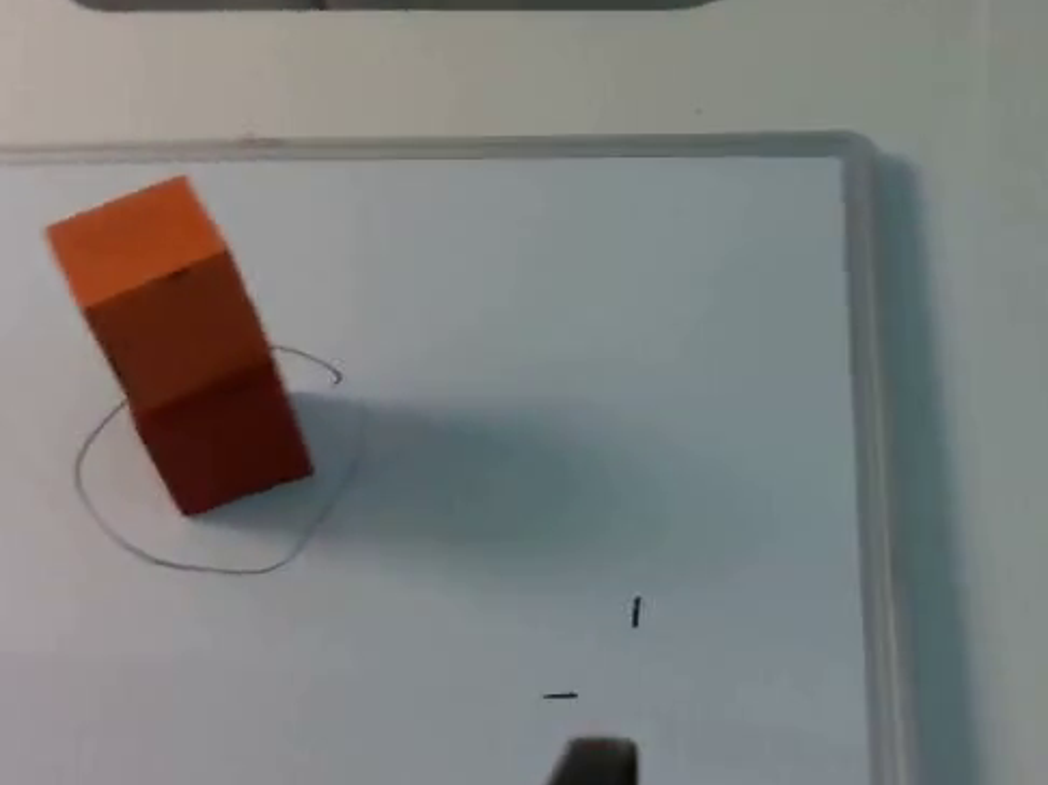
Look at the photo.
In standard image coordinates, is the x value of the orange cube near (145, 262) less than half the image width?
yes
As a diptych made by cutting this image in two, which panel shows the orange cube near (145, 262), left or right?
left
